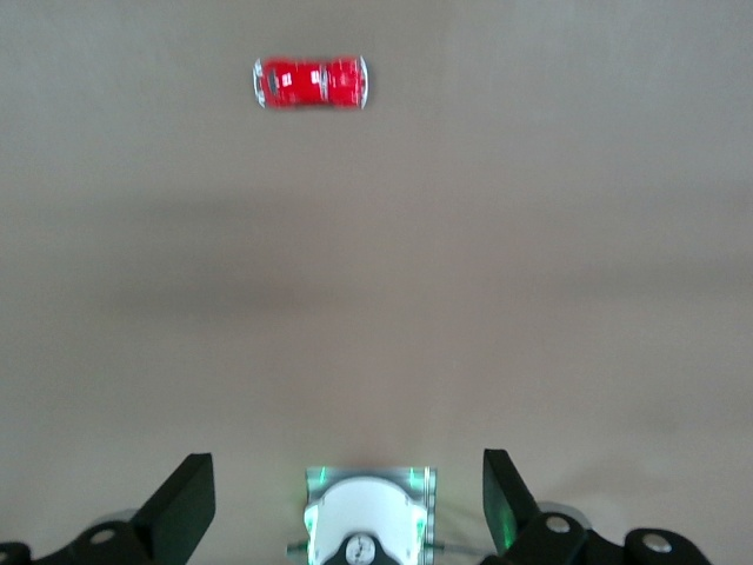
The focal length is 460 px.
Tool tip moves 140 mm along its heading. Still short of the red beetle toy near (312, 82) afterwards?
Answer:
Yes.
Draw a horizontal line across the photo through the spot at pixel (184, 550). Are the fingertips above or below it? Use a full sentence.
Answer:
In the photo, the fingertips are above the spot at pixel (184, 550).
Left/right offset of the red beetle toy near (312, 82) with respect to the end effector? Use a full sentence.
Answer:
The lateral move that lines the hand up with the red beetle toy near (312, 82) is 2.3 in left.
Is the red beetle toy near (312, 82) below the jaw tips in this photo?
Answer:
No.
